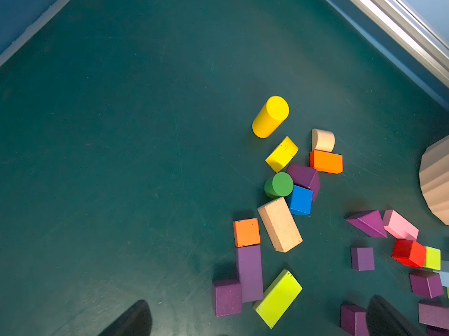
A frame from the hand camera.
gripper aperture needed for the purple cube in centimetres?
Around 3 cm
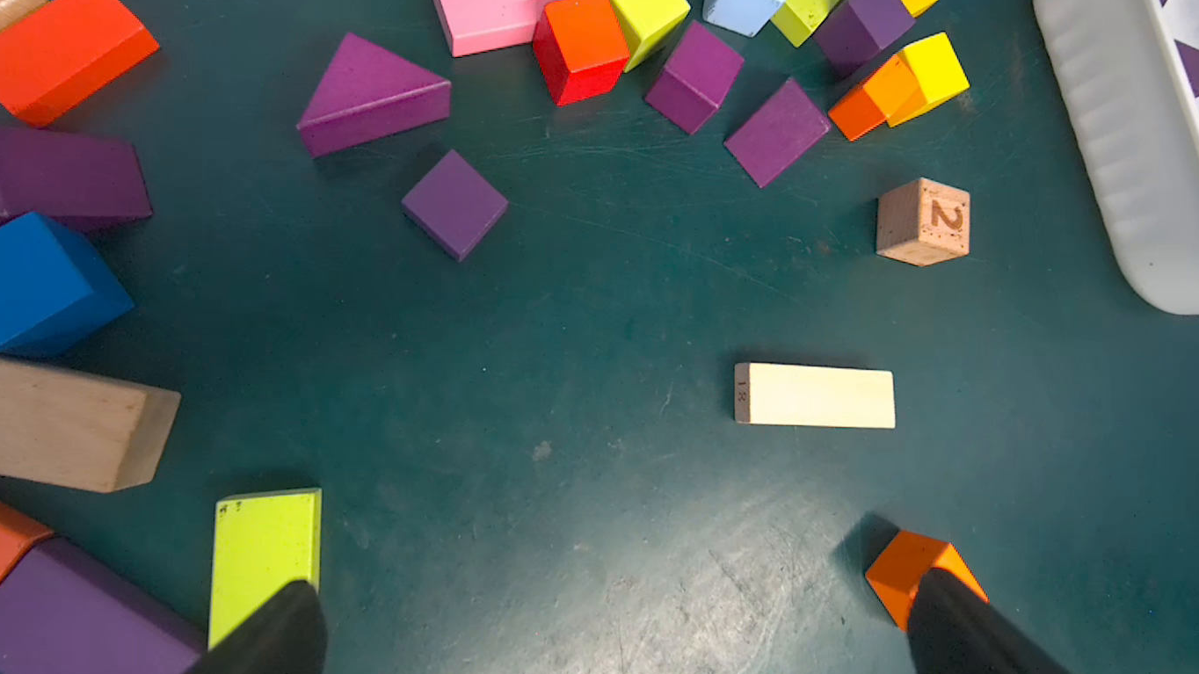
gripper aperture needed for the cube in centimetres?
Around 3 cm
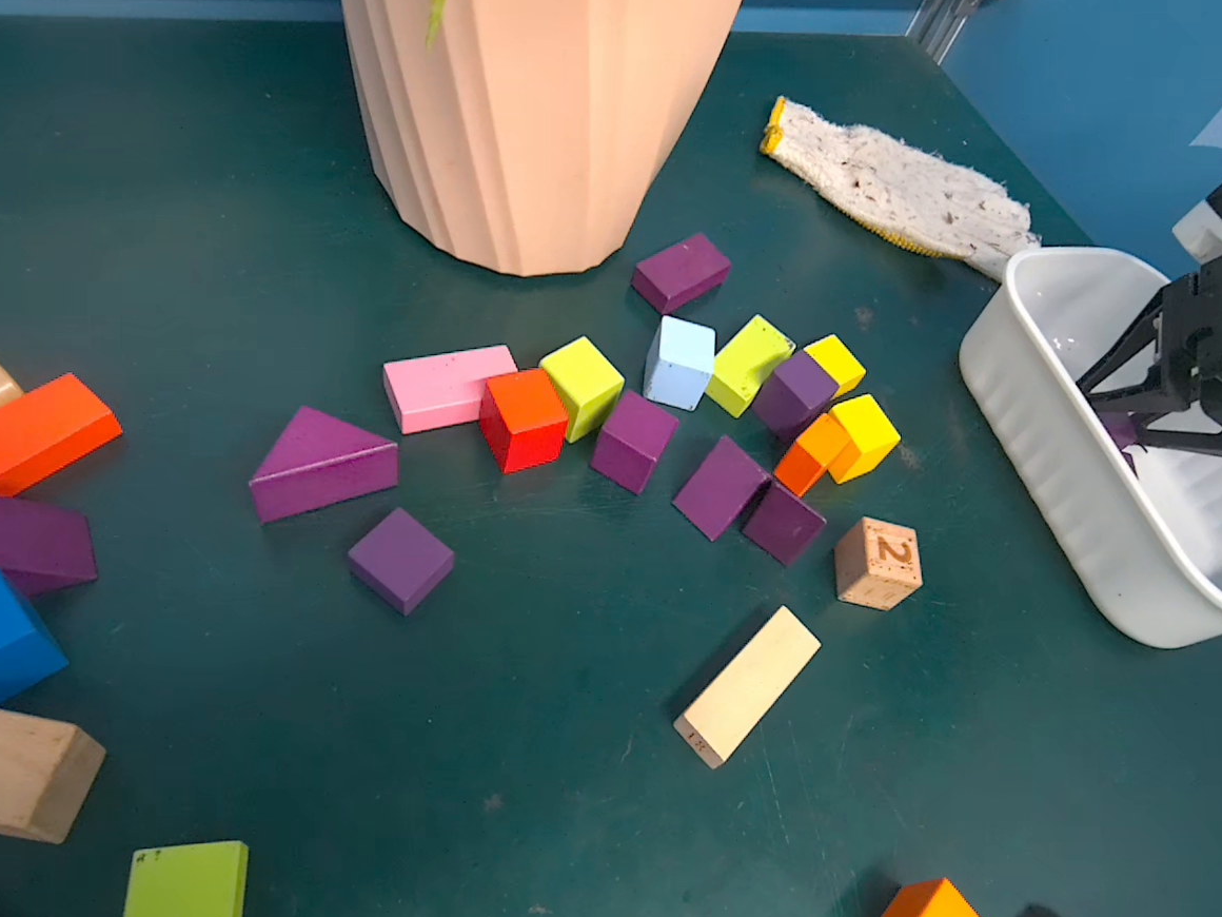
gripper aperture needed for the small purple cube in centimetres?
Around 3 cm
